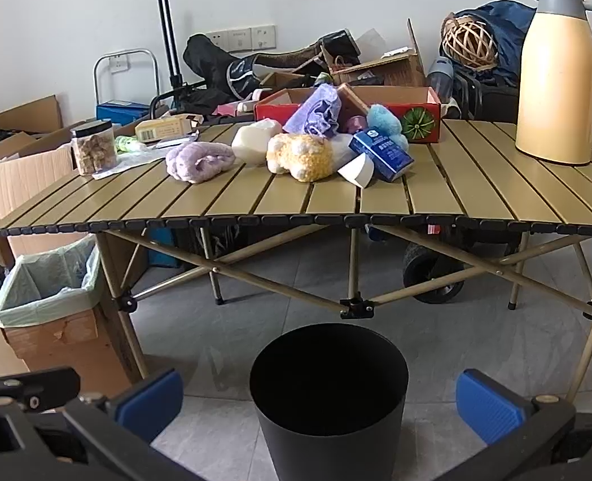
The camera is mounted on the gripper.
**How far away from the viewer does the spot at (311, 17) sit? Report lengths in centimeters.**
135.4 cm.

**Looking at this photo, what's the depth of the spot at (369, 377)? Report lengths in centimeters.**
It's 65.4 cm away.

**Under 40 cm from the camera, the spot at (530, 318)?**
No

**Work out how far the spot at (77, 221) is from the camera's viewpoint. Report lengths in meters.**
Close to 0.537 m.

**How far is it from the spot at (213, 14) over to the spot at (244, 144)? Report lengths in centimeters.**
It comes to 105.9 cm.

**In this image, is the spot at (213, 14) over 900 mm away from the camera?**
Yes

